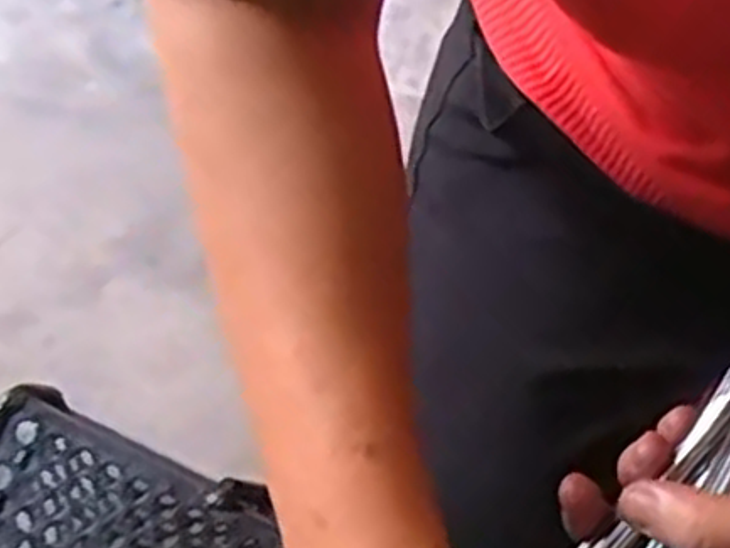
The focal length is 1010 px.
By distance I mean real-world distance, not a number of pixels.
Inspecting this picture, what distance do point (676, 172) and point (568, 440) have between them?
0.146 meters

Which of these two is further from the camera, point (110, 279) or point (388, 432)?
point (110, 279)

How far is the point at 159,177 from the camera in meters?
1.159

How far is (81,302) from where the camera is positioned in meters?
1.146

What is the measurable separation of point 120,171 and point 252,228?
90.2 cm

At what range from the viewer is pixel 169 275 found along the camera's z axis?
1.106 meters

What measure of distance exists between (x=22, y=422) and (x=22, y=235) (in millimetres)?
829

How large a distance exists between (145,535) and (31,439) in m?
0.055

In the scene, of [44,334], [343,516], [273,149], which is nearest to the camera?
[343,516]

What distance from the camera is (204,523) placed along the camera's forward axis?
1.208 ft

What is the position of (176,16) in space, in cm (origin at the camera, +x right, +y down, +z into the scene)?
(-5.6, -7.8, 31.9)

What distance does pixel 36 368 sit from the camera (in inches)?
44.60

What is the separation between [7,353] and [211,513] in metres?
0.834

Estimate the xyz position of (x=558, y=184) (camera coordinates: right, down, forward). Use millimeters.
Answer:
(93, -42, 471)

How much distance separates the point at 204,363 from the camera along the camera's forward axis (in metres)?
1.121

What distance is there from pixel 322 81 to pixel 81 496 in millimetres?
173

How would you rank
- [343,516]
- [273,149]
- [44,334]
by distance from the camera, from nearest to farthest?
[343,516] < [273,149] < [44,334]

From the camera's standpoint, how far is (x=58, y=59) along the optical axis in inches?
47.78

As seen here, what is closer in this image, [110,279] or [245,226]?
[245,226]

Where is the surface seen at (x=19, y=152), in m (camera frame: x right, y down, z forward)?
(-0.380, -0.134, 1.199)

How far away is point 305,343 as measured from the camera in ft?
0.997

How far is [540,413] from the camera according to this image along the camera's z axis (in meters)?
0.485
